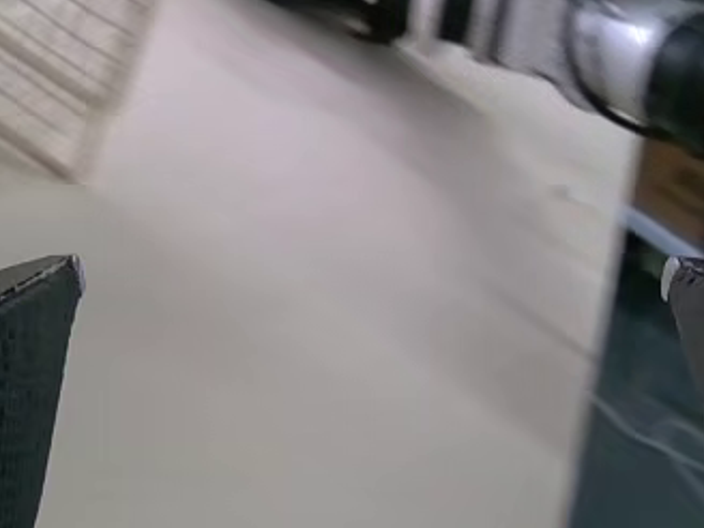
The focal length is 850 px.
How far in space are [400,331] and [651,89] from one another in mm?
163

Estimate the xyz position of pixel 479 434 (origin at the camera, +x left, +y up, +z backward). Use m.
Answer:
(-0.046, -0.062, -0.317)

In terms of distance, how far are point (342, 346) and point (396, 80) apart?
0.21m

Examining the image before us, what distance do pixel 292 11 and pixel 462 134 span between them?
0.12m

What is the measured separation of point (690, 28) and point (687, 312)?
31.2 centimetres

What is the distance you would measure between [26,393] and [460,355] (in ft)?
0.90

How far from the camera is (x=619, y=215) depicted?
0.48m

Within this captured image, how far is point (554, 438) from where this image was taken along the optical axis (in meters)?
0.33

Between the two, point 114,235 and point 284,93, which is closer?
point 114,235

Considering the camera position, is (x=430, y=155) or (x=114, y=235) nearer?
(x=114, y=235)

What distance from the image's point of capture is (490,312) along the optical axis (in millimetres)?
371

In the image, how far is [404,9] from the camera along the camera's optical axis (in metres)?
0.46

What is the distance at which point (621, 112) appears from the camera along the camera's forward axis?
1.342ft

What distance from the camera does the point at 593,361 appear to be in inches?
14.87

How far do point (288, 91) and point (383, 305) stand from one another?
14.1cm

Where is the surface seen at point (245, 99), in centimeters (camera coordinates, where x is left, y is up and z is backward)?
(5.2, 8.0, -40.6)

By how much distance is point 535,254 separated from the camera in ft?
1.37

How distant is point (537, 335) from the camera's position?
0.37 m

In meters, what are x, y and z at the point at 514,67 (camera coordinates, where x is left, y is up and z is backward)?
(-0.085, 0.104, -0.448)

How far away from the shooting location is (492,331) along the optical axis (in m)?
0.36
